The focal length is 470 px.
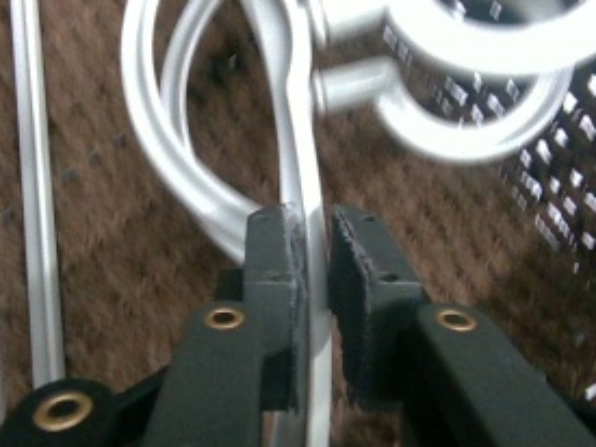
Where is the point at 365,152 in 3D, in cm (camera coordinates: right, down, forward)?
(2.8, -3.0, 19.8)

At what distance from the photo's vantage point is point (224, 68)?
192 mm

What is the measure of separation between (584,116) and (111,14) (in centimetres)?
18.3

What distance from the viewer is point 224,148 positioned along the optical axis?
0.19 metres

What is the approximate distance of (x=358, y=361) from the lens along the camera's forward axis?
0.08 metres

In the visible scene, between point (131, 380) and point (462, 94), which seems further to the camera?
point (462, 94)

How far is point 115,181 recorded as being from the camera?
0.17 m

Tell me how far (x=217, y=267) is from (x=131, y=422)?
115mm

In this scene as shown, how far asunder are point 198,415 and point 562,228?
19.2 centimetres

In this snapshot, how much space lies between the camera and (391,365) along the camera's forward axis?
0.265ft

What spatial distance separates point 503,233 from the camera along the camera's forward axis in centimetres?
20.2

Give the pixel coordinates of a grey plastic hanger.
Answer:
(287, 118)

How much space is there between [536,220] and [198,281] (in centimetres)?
14.3

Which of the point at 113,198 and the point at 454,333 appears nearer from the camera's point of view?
the point at 454,333

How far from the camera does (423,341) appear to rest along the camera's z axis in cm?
7.0

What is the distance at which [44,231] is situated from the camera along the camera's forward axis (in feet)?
0.54

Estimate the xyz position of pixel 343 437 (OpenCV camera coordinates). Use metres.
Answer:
(0.016, 0.078, 0.174)

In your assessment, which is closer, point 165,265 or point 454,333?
point 454,333
